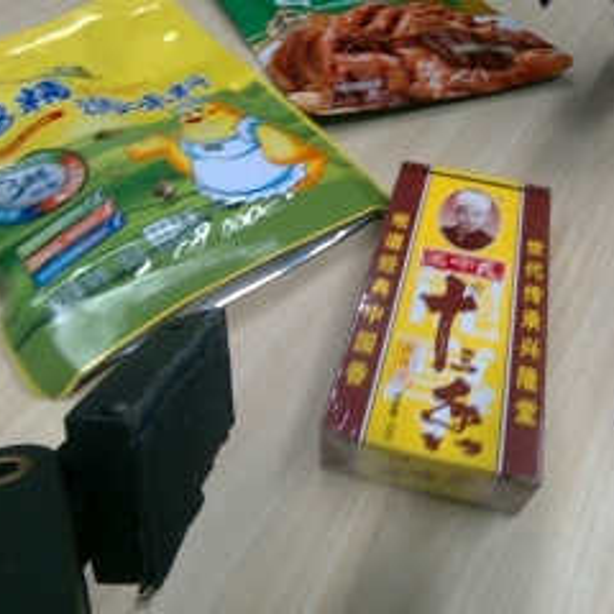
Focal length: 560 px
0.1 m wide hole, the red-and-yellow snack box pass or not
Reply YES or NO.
YES
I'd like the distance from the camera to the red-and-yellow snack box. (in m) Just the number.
0.148
